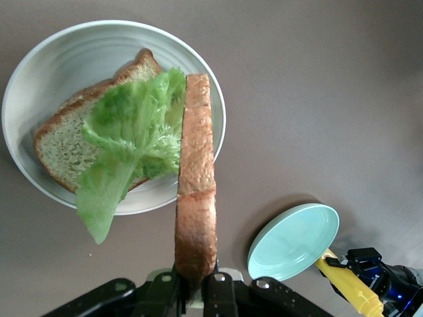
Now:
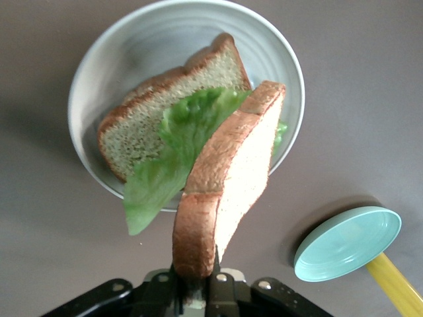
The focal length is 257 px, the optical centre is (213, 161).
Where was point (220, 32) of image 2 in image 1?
[141, 48]
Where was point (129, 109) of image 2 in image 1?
[63, 117]
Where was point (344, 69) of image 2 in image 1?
[259, 79]
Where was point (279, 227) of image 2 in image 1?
[228, 229]
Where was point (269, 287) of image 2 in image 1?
on the gripper
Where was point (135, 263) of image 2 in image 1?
[87, 276]
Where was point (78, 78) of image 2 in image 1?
[10, 88]
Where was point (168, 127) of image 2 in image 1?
[99, 130]
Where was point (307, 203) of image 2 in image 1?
[250, 203]
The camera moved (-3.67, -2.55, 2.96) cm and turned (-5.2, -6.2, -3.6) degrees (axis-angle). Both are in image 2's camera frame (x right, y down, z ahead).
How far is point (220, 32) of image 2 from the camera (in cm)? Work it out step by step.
Same point in image 1: (141, 48)
Lens distortion: small
Without the rotation = (141, 48) rotated by (5.2, 6.2, 3.6) degrees = (176, 18)
Disparity in x = 176 − 220 = -44 px
Pixels from centre = 176 − 213 = -37 px
Depth = (focal length × move right − pixels from centre × move ahead) ÷ disparity = (257 × (-3.67) − (-37) × 2.96) ÷ (-44) = (-943.19 − (-109.52)) ÷ (-44) = -833.67 ÷ (-44) = 18.9 cm
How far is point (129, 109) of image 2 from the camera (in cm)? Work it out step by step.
Same point in image 1: (63, 117)
Lens distortion: small
Without the rotation = (63, 117) rotated by (5.2, 6.2, 3.6) degrees = (99, 87)
Disparity in x = 99 − 129 = -30 px
Pixels from centre = 99 − 213 = -114 px
Depth = (focal length × move right − pixels from centre × move ahead) ÷ disparity = (257 × (-3.67) − (-114) × 2.96) ÷ (-30) = (-943.19 − (-337.44)) ÷ (-30) = -605.75 ÷ (-30) = 20.2 cm
